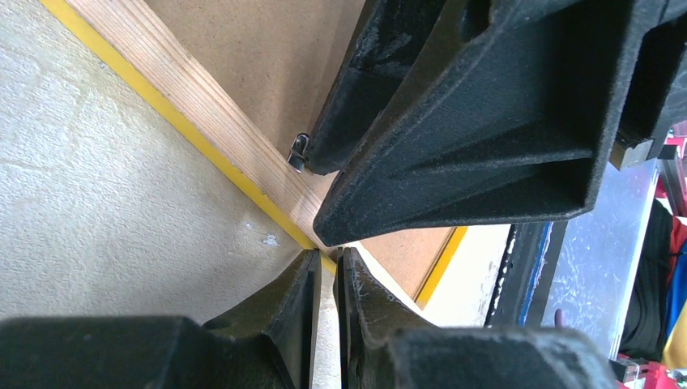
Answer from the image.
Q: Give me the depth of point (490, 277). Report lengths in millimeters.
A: 290 millimeters
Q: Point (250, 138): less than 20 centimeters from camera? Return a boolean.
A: true
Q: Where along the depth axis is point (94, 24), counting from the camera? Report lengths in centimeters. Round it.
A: 9 centimeters
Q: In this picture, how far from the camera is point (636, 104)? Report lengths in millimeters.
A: 84 millimeters
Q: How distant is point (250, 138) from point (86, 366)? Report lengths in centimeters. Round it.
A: 9 centimeters
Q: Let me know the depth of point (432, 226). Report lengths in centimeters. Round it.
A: 10 centimeters
